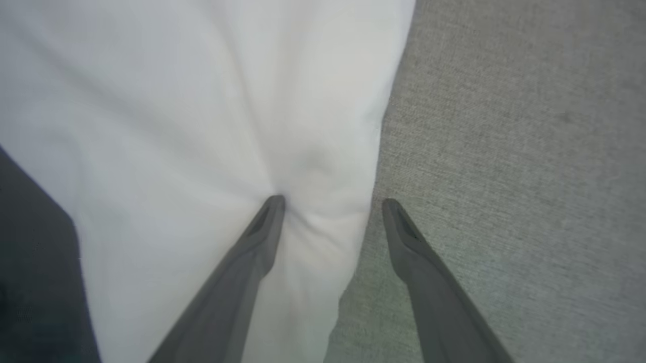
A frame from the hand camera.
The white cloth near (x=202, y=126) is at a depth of 4.3 in.
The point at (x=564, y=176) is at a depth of 4.2 in.
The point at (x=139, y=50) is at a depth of 4.4 in.
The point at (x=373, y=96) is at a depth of 4.2 in.
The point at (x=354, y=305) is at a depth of 4.4 in.
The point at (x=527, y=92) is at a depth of 4.3 in.
